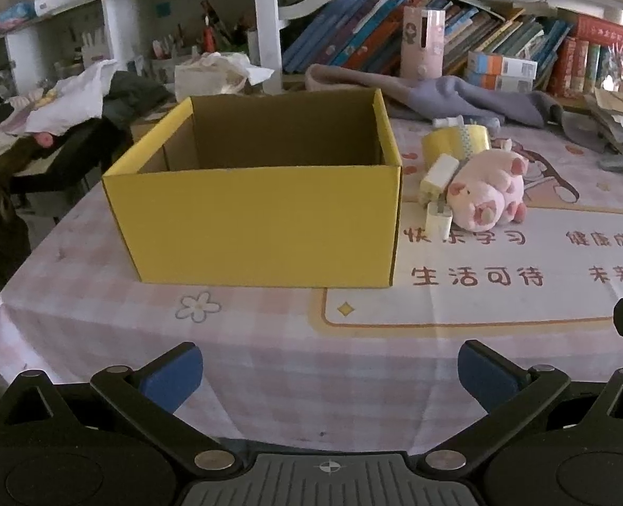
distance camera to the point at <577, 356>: 263 mm
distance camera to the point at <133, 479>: 53 mm
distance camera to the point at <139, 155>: 334 mm
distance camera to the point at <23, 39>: 801 mm
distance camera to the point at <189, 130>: 454 mm
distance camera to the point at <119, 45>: 800 mm
